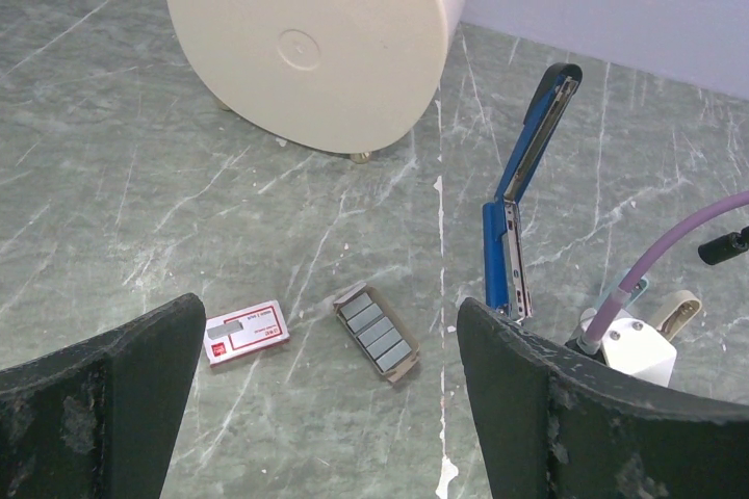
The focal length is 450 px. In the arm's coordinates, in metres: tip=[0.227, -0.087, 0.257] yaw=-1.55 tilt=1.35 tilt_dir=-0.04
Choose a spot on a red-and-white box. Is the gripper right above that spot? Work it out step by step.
Red-and-white box: at (249, 330)
Spot straight below the gripper: (266, 404)
Gap right in the picture ≈ -0.021 m
Gap up in the picture ≈ 0.056 m
Picture right, in the arm's axes = (cos(yaw), sin(yaw)) = (cos(-1.55), sin(-1.55)) = (0.021, -1.000)
Picture up, in the arm's axes = (-sin(yaw), cos(yaw)) = (1.000, 0.021)
Move = gap right × picture right + gap up × picture up = -0.021 × (0.021, -1.000) + 0.056 × (1.000, 0.021) = (0.056, 0.022) m
Goal = tip + move = (0.227, -0.087) + (0.056, 0.022) = (0.283, -0.065) m
Length of the move = √(0.056² + 0.022²) = 0.060 m
Lined up (within 0.02 m)? 0.060 ≥ 0.02, so no
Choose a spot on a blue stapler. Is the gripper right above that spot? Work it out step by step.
Blue stapler: at (561, 80)
Spot straight below the gripper: (266, 404)
Gap right in the picture ≈ 0.230 m
Gap up in the picture ≈ 0.271 m
Picture right, in the arm's axes = (cos(yaw), sin(yaw)) = (cos(-1.55), sin(-1.55)) = (0.021, -1.000)
Picture up, in the arm's axes = (-sin(yaw), cos(yaw)) = (1.000, 0.021)
Move = gap right × picture right + gap up × picture up = 0.230 × (0.021, -1.000) + 0.271 × (1.000, 0.021) = (0.276, -0.224) m
Goal = tip + move = (0.227, -0.087) + (0.276, -0.224) = (0.503, -0.311) m
Length of the move = √(0.276² + (-0.224)²) = 0.355 m
Lined up (within 0.02 m)? 0.355 ≥ 0.02, so no
